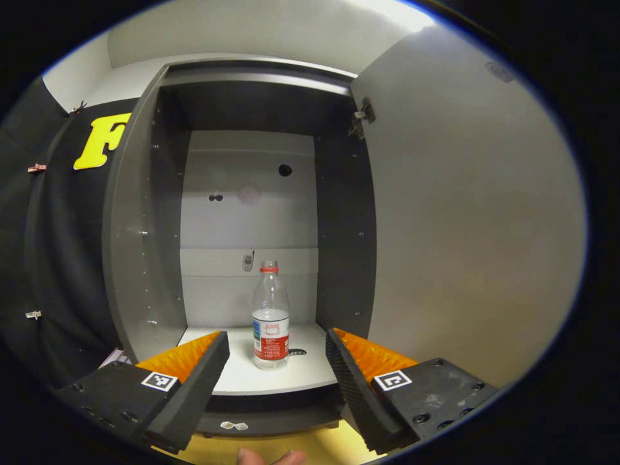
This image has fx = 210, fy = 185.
I want the one farther from the camera, the spot at pixel x=310, y=329 or the spot at pixel x=247, y=360.
Answer:
spot at pixel x=310, y=329
Distance from camera to the grey cabinet at pixel x=138, y=208: does it exceed 10 centimeters? (yes/no)
Answer:
yes
Camera-to-white shelf at pixel x=252, y=378 range, in cm? Leave out the unit.
Answer:
26.5
